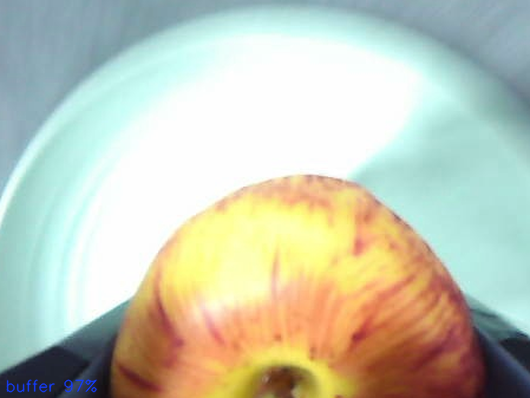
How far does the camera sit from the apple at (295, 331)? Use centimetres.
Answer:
7.9 cm.
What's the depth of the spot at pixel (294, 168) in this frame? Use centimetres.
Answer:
18.8 cm.
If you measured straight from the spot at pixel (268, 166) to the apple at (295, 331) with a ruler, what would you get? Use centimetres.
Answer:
11.6 cm.
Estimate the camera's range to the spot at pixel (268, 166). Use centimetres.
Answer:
19.1 cm.
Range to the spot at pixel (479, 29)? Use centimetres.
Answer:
18.3 cm.
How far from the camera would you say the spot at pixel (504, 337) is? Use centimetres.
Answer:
10.1 cm.
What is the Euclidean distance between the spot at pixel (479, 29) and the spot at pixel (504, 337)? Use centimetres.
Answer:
12.3 cm.
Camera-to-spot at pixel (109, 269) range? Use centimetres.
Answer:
20.0 cm.
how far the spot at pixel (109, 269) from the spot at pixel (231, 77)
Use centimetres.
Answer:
8.3 cm.
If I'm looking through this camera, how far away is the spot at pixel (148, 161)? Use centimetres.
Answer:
19.7 cm.
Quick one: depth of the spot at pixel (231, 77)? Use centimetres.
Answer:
18.4 cm.
